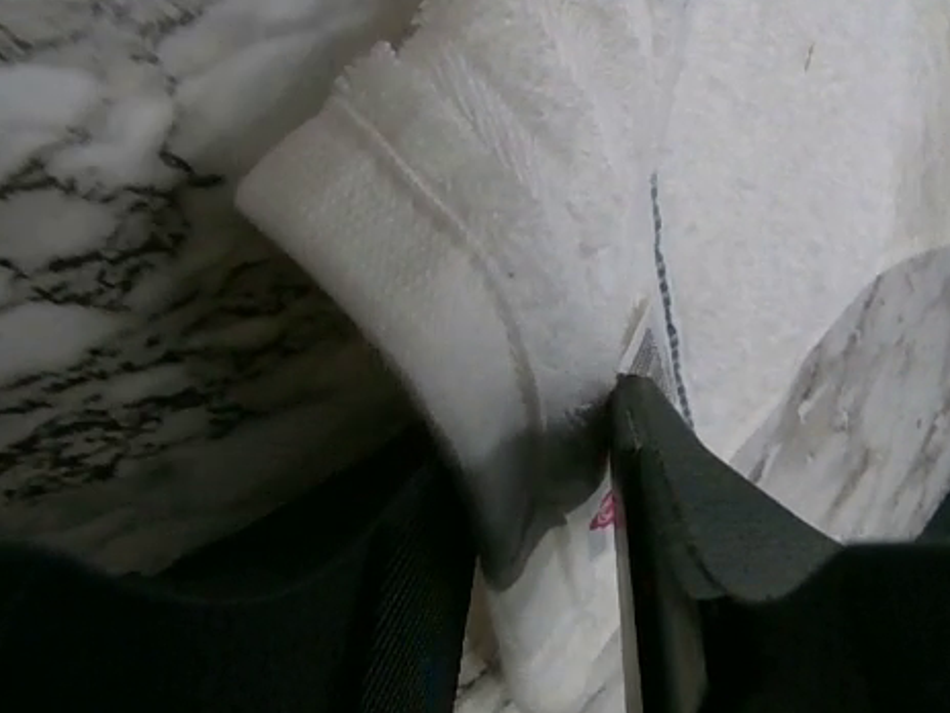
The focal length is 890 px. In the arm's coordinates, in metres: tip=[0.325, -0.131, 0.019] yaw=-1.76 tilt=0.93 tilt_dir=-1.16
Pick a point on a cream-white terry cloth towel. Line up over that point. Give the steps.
Cream-white terry cloth towel: at (764, 37)
Spot straight below the gripper: (546, 394)
Offset right in the image ≈ 0.069 m
Offset up in the image ≈ 0.051 m
Image right, in the arm's axes = (cos(yaw), sin(yaw)) = (cos(-1.76), sin(-1.76)) = (-0.188, -0.982)
Image up, in the arm's axes = (-sin(yaw), cos(yaw)) = (0.982, -0.188)
Move = offset right · image right + offset up · image up = 0.069 · (-0.188, -0.982) + 0.051 · (0.982, -0.188) = (0.037, -0.077) m
Target = tip + move = (0.325, -0.131) + (0.037, -0.077) = (0.362, -0.208) m
Length of the move = √(0.037² + (-0.077)²) = 0.085 m
Lined up before the move (within 0.02 m)? 0.085 ≥ 0.02, so no
